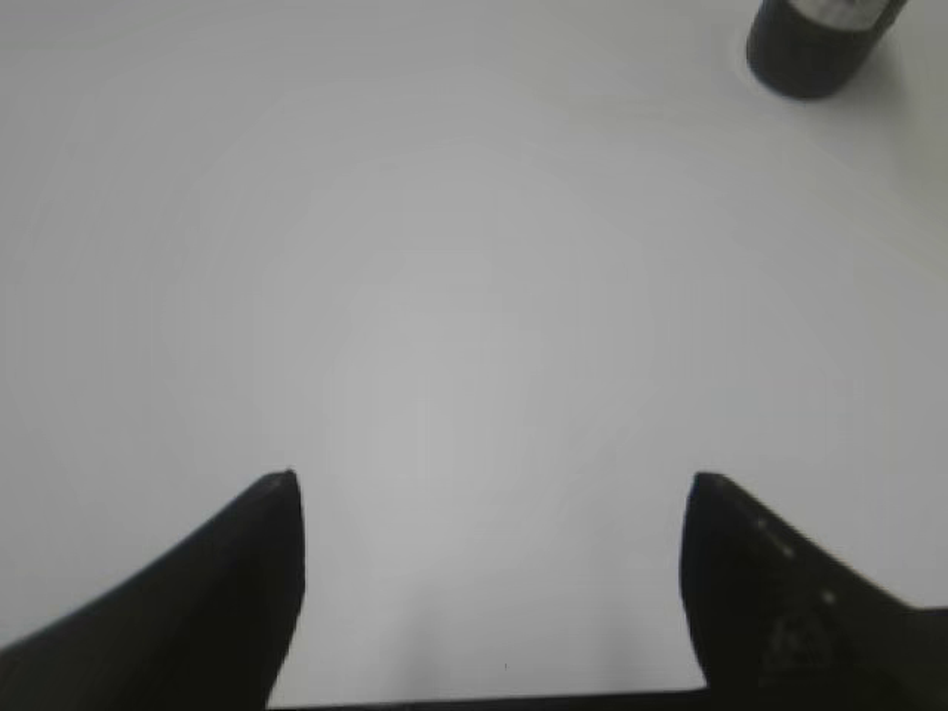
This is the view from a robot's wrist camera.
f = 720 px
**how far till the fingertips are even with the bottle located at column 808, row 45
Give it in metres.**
0.304 metres

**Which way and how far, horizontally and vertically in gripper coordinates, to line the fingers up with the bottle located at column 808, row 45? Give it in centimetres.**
16.5 centimetres to the right, 8.0 centimetres up

